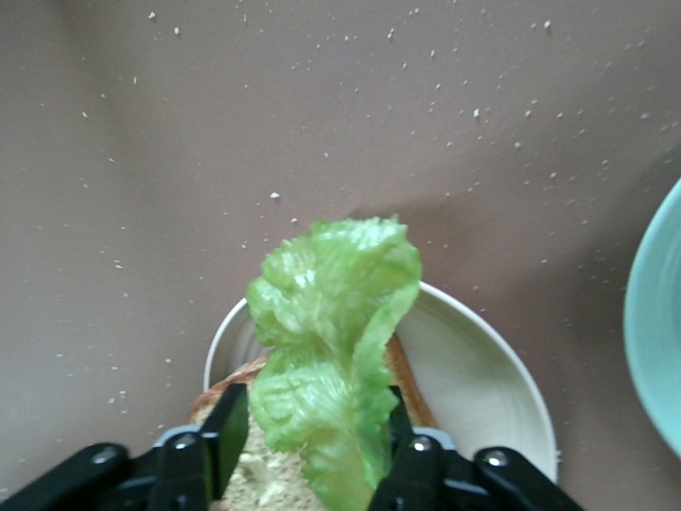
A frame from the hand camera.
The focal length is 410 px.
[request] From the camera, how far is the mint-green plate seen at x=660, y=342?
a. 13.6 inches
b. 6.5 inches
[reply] b
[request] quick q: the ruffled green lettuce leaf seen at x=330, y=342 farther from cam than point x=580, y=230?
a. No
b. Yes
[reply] a
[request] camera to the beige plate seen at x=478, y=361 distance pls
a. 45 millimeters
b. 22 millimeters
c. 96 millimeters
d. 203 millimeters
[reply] d
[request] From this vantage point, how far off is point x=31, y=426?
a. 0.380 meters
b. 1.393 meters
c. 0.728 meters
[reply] a
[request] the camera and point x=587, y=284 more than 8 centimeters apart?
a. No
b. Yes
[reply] b
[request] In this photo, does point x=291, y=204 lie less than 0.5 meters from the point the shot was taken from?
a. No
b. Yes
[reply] b
